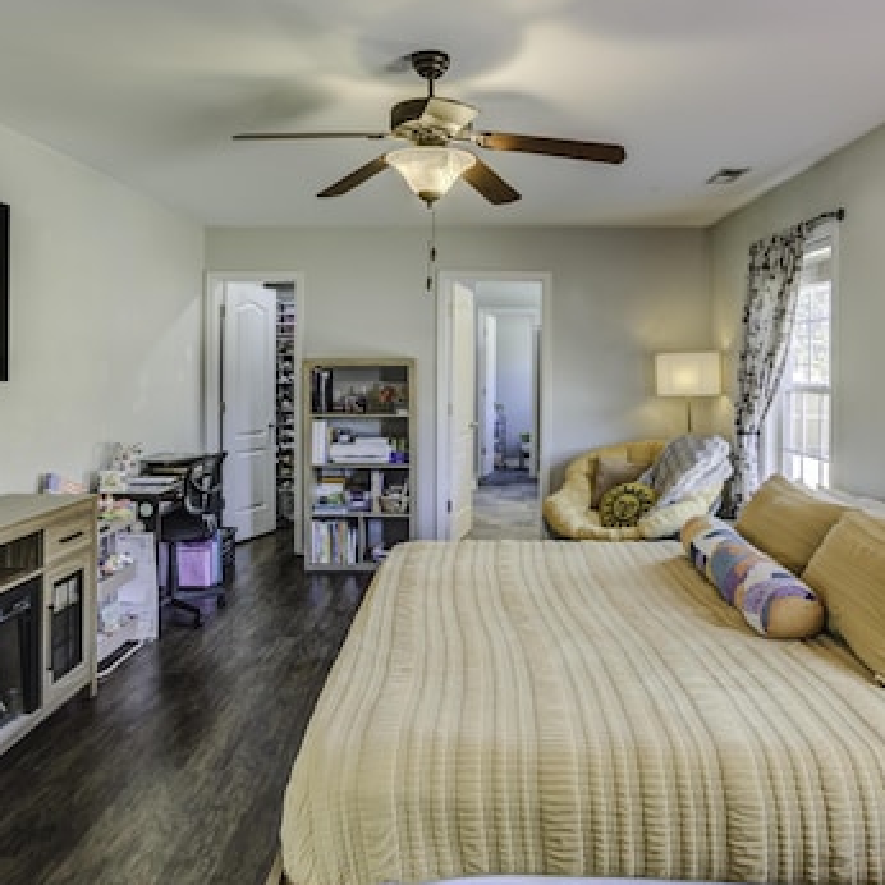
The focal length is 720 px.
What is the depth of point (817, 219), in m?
3.63
